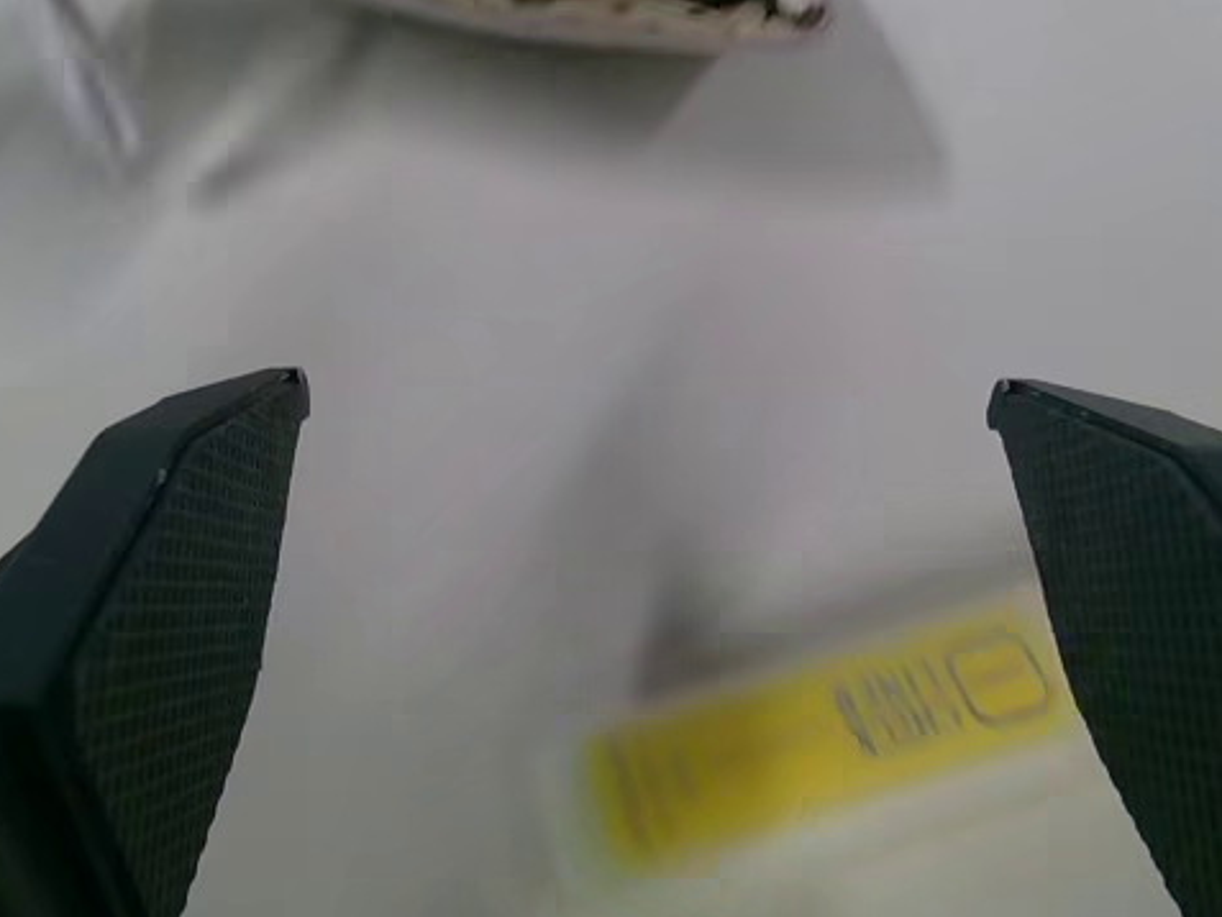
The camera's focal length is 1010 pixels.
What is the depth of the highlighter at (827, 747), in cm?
13.2
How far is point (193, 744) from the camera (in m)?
0.07
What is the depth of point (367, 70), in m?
0.25
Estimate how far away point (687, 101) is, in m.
0.22
